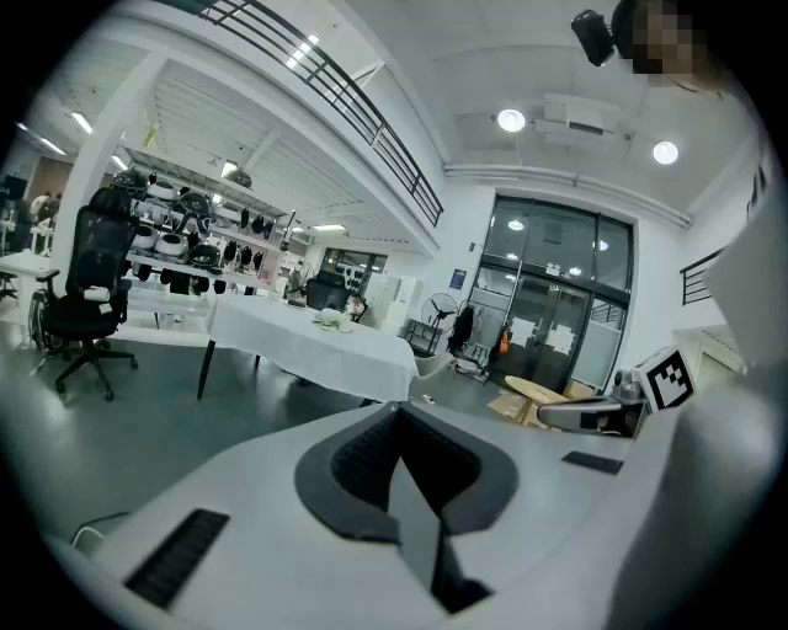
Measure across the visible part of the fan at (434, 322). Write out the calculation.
True span ≈ 68.5 cm
Edge pixels: (422, 322), (453, 322)
Span in the image = 453 - 422 = 31 px
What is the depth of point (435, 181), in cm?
391.1
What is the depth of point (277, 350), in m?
0.764
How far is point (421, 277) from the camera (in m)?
4.459
